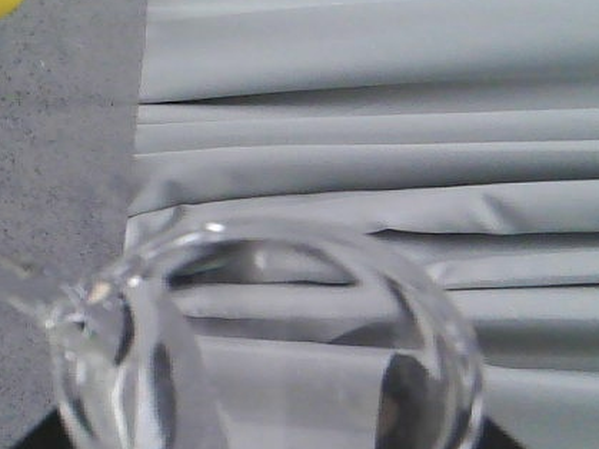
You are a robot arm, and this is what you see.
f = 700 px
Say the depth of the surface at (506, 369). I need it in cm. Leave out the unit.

61.6

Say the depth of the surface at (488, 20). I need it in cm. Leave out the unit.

69.3

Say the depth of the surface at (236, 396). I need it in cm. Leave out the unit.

9.8

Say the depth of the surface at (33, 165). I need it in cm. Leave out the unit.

50.4

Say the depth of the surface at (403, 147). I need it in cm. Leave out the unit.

65.6

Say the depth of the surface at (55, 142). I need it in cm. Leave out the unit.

53.7

